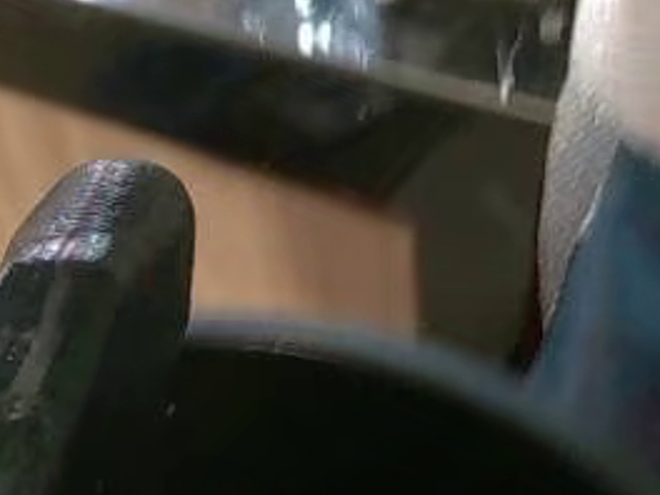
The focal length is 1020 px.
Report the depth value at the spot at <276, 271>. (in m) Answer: 0.675 m.
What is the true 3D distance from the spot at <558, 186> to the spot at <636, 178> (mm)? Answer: 82 mm.
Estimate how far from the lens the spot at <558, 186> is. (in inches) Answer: 18.1 in.
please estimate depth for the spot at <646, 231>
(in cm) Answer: 38.8 cm.
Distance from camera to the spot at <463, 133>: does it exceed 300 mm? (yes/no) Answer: Yes.
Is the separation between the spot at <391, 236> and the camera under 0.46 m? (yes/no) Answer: No.
